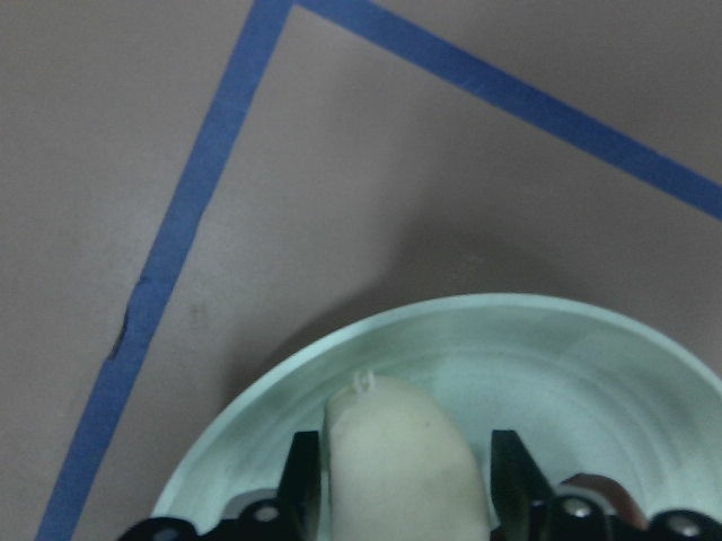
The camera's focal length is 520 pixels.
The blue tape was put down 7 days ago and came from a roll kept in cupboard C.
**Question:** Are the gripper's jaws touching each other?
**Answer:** No, the jaws are apart.

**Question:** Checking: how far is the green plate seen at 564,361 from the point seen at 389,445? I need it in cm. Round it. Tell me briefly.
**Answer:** Somewhere around 6 cm.

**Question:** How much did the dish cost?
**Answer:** I can't tell from the photo.

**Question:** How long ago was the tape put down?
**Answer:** The tape was put down 7 days ago.

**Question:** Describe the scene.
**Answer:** A black gripper is over a round, pale green dish on a grey surface, with a rounded cream-coloured object between its jaws. Part of a reddish-brown object shows near the right jaw. Two strips of blue tape meet in a corner on the surface.

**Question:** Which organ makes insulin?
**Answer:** The pancreas.

